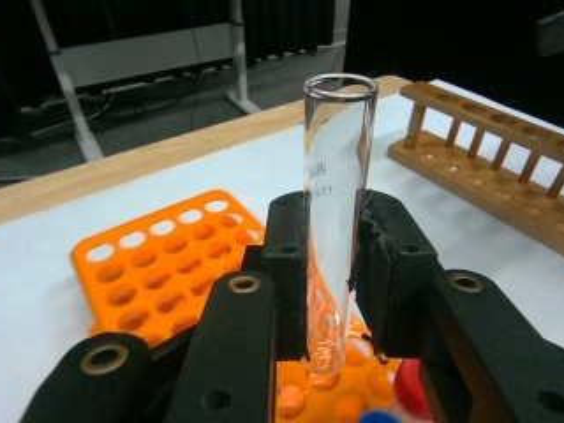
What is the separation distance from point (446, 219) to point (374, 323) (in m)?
0.315

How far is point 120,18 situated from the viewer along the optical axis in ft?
5.753

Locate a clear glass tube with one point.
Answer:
[337,219]

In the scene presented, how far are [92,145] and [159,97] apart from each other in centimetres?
55.7

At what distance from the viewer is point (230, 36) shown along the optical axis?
1.758m

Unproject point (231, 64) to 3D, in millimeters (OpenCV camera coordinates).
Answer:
(-302, -892, 2331)

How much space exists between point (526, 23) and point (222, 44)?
1.261 m

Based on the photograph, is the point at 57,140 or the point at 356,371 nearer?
the point at 356,371

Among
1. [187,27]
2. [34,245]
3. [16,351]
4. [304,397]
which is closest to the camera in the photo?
[304,397]

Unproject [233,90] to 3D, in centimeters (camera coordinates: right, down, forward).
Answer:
(-25.5, -64.1, 204.2)

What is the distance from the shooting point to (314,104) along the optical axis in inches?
2.87

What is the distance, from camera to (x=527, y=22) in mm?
895

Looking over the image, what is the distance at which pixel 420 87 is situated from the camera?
1.305 feet

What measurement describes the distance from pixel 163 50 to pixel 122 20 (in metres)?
0.296

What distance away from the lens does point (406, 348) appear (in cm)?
8.1

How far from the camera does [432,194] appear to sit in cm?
39.6

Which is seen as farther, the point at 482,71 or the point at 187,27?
the point at 187,27

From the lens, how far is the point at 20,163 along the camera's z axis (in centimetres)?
158.2
